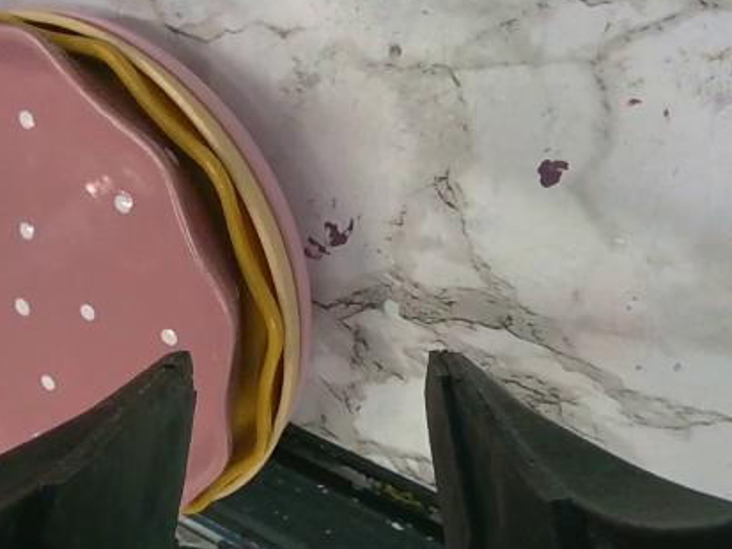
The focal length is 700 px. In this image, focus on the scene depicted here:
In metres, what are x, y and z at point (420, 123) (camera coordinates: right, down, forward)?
(0.017, -0.048, 0.222)

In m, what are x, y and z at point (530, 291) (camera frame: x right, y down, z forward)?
(0.054, 0.006, 0.230)

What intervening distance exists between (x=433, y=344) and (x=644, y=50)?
119 millimetres

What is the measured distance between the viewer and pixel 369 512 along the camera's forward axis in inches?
11.91

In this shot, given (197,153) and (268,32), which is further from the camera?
(268,32)

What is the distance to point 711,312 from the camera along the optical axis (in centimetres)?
21.0

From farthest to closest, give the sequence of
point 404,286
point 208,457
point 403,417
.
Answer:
point 403,417, point 404,286, point 208,457

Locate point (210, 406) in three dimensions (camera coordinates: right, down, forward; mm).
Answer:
(-51, 43, 225)

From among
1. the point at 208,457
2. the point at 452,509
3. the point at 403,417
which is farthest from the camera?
the point at 403,417

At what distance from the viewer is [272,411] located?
232 mm

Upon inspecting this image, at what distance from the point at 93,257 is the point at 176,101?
0.065 m

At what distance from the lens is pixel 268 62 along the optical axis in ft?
0.769

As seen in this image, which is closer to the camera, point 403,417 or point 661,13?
point 661,13

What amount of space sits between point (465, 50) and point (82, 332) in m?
0.164

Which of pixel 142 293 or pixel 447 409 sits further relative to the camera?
pixel 142 293

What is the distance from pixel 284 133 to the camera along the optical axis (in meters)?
0.243

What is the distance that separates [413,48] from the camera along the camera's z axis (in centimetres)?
21.3

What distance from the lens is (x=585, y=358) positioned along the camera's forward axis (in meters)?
0.232

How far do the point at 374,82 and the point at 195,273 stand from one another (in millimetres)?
83

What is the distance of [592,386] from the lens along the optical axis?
23.5 cm

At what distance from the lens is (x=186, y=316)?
0.224 metres

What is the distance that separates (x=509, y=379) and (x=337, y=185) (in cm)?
9.1

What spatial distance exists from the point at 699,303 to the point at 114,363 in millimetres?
196
